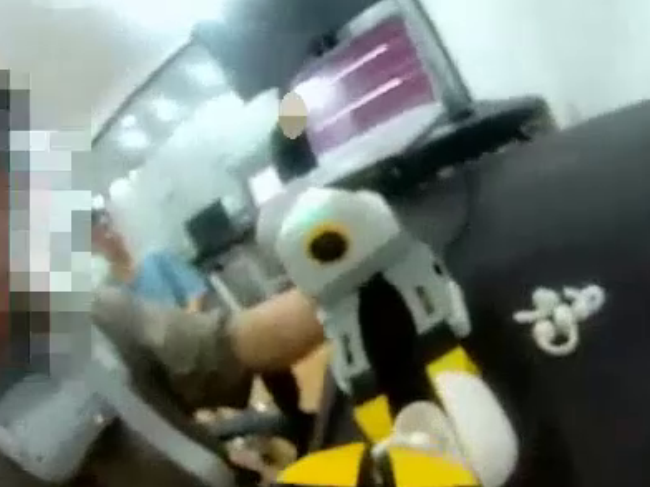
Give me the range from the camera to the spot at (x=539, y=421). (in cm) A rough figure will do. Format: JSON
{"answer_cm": 13}
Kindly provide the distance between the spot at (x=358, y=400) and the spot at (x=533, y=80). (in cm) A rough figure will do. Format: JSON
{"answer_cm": 133}
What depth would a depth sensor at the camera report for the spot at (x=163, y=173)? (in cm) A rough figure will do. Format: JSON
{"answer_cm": 279}
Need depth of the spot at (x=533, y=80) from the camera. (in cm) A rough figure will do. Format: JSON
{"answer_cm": 103}
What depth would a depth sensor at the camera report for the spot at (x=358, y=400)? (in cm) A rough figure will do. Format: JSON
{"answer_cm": 18}
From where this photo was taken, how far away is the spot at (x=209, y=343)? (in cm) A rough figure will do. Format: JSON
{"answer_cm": 40}
